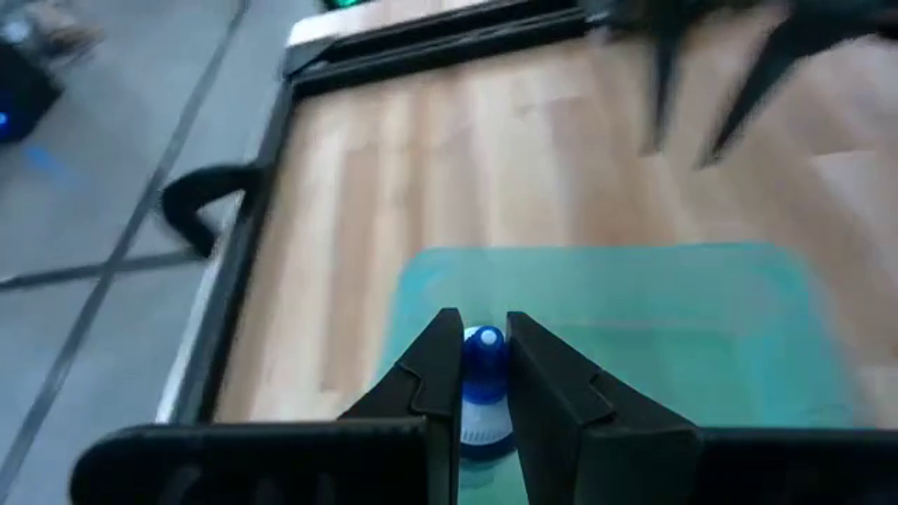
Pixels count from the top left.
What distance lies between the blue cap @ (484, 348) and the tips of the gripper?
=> approx 0.013 meters
